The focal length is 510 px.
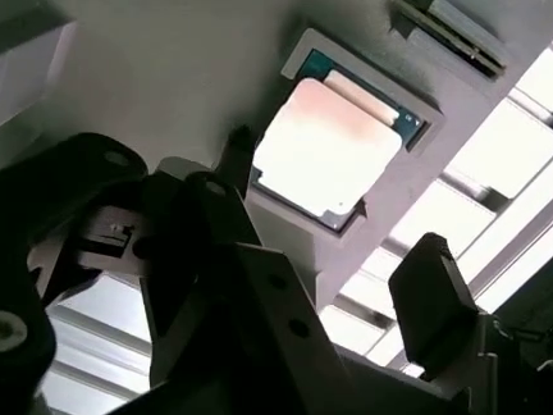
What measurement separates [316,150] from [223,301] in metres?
0.102

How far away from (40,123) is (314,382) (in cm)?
16.8

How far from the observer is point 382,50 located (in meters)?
0.177

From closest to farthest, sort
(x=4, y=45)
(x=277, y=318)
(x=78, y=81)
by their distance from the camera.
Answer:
(x=277, y=318)
(x=4, y=45)
(x=78, y=81)

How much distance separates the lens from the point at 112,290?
0.241 m

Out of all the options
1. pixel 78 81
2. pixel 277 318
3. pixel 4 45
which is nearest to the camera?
pixel 277 318

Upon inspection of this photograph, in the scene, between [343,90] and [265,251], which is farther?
[343,90]

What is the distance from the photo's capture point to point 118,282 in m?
0.238

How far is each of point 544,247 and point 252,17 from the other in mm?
157

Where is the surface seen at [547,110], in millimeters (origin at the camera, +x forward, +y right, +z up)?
(192, 104, 37)

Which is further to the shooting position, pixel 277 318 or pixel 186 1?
pixel 186 1

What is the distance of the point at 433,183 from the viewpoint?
0.685 feet

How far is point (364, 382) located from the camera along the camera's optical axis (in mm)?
83

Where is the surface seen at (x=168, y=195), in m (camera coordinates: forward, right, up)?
(0.114, -0.024, 0.003)

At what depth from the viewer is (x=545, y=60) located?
0.182 m

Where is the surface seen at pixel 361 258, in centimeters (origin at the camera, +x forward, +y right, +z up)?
(22.1, 3.7, -2.2)

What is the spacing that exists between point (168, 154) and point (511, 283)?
0.537 feet

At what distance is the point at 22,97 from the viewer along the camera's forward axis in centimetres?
17.1

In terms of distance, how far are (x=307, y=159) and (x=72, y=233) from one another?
0.341 ft

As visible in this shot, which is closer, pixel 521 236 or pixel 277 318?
pixel 277 318

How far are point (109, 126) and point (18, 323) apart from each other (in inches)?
5.53

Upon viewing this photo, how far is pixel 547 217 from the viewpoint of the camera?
21.3cm

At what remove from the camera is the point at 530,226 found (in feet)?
0.706
